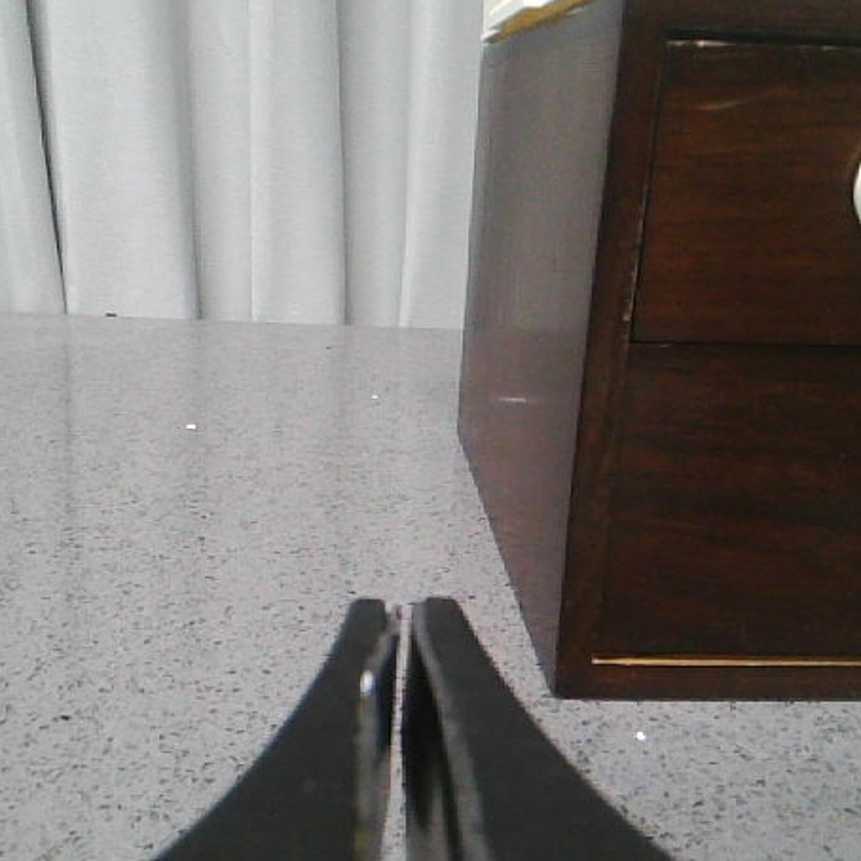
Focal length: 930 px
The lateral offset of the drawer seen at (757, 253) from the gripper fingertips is 10 cm to the right.
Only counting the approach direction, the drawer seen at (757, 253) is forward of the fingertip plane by 16 cm.
